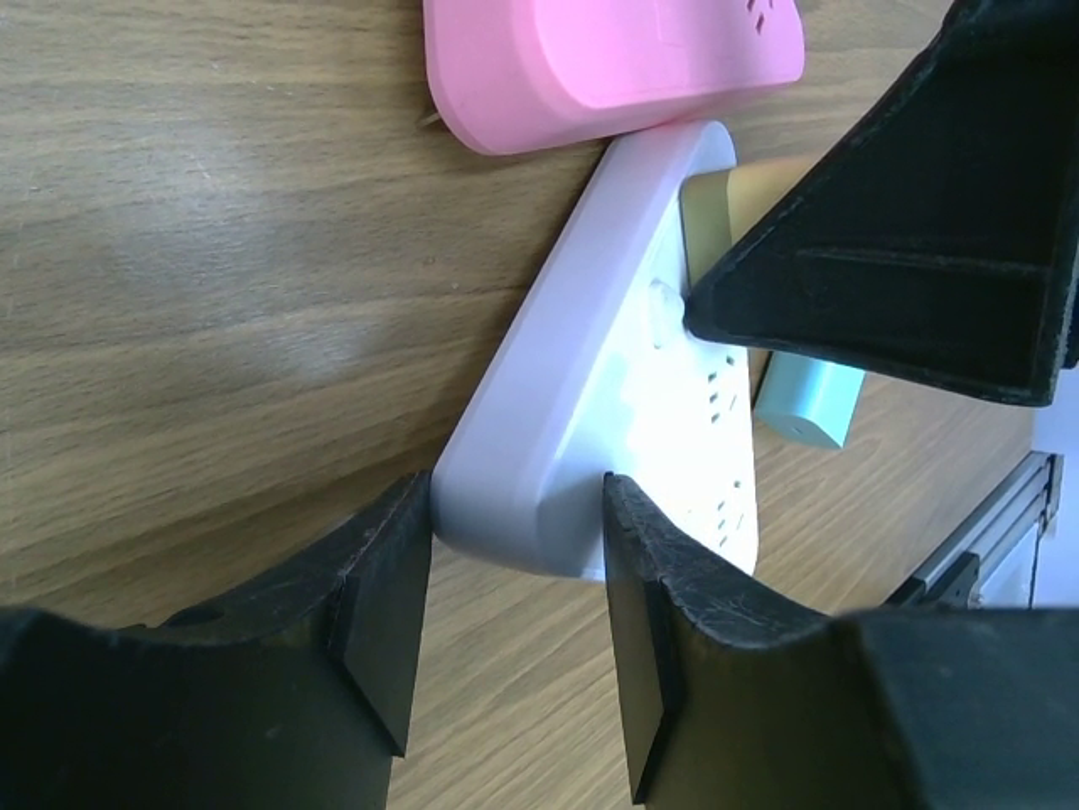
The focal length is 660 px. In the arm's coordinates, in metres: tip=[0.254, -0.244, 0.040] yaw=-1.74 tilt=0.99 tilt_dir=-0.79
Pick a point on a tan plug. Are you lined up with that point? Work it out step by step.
Tan plug: at (740, 178)
Going straight down, the gripper lands at: (518, 486)
Offset right in the picture ≈ 0.051 m
Offset up in the picture ≈ 0.071 m
Picture right, in the arm's axes = (cos(yaw), sin(yaw)) = (cos(-1.74), sin(-1.74)) = (-0.168, -0.986)
Picture up, in the arm's axes = (-sin(yaw), cos(yaw)) = (0.986, -0.168)
Move = offset right × picture right + offset up × picture up = 0.051 × (-0.168, -0.986) + 0.071 × (0.986, -0.168) = (0.061, -0.062) m
Goal = tip + move = (0.254, -0.244) + (0.061, -0.062) = (0.315, -0.306) m
Distance to move = √(0.061² + (-0.062)²) = 0.087 m
Lined up (within 0.02 m)? 0.087 ≥ 0.02, so no
